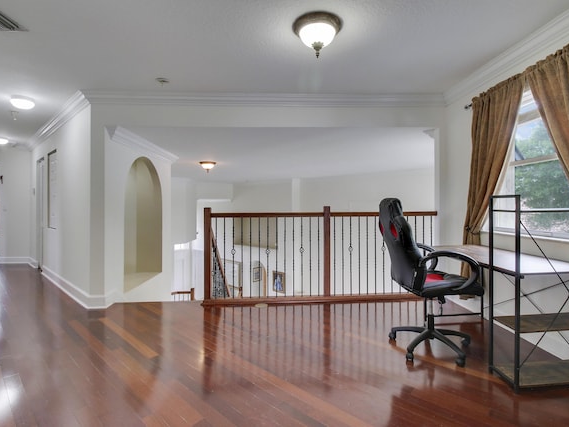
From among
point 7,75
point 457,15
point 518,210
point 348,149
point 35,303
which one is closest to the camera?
point 518,210

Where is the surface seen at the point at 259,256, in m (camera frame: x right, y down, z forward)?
(-0.78, 1.34, 9.57)

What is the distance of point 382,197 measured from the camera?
7131 mm

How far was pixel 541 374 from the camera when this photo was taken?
195 centimetres

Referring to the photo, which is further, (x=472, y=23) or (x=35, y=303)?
(x=35, y=303)

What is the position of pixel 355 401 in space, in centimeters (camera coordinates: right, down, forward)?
(42, 111, 180)

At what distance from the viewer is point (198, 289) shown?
10.5m

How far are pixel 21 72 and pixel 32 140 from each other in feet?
11.9

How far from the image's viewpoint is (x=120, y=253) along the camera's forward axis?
3949 mm

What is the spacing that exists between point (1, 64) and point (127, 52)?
1284 millimetres

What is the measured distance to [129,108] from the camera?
3.58m

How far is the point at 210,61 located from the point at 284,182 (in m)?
6.38

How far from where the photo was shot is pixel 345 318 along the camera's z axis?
10.2 ft

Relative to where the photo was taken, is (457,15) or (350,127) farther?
(350,127)

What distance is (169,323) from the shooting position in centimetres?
305

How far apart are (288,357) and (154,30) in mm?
2671

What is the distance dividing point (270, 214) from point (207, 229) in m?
0.78

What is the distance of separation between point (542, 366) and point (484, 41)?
2.49m

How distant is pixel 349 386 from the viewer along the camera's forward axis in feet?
6.38

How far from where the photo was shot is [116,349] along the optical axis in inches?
99.0

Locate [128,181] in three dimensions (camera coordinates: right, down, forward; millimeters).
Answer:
(-2686, -553, 5322)

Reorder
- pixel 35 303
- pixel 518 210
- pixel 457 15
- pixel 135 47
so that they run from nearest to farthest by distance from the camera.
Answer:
pixel 518 210 → pixel 457 15 → pixel 135 47 → pixel 35 303
